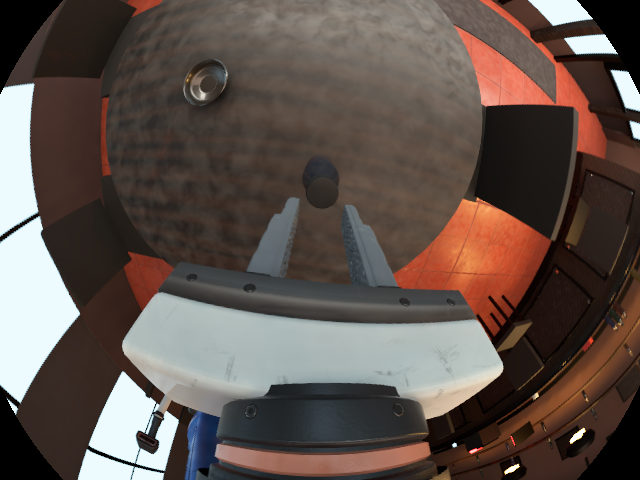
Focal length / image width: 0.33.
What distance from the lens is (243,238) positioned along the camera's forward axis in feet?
1.498

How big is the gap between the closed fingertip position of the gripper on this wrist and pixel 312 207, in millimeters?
225

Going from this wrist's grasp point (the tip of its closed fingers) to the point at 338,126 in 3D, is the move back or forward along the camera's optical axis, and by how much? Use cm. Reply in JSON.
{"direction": "forward", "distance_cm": 14.9}

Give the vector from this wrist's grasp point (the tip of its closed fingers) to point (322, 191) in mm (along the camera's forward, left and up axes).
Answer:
(6, -2, 23)

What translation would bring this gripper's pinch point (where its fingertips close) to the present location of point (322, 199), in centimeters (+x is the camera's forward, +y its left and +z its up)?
(1.0, -0.2, 1.5)

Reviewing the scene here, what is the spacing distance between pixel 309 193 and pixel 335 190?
0.088ft

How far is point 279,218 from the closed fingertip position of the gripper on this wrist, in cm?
6.4

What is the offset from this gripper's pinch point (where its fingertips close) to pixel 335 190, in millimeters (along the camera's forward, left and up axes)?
(5, -15, 24)

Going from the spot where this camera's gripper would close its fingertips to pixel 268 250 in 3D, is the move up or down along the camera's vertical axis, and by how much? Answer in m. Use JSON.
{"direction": "down", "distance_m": 0.033}

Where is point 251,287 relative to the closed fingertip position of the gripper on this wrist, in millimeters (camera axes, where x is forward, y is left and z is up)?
(-135, 25, -44)

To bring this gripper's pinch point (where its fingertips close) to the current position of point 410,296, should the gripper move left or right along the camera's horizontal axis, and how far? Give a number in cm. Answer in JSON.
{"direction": "right", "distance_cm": 3.6}

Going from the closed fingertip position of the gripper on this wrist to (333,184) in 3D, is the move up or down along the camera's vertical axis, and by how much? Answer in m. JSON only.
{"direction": "up", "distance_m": 0.029}

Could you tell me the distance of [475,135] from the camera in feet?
1.139

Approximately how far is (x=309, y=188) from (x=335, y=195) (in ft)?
0.091

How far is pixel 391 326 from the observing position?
0.063 m

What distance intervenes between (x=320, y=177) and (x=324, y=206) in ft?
0.102

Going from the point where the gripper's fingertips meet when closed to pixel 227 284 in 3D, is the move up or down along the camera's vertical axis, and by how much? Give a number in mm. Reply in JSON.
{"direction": "down", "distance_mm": 43}

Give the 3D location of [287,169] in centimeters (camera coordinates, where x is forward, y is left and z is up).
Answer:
(39.2, 6.3, 13.7)

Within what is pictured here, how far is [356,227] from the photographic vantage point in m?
0.157

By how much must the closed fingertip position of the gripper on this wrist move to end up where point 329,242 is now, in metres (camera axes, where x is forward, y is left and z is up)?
(0.257, -0.020, -0.032)
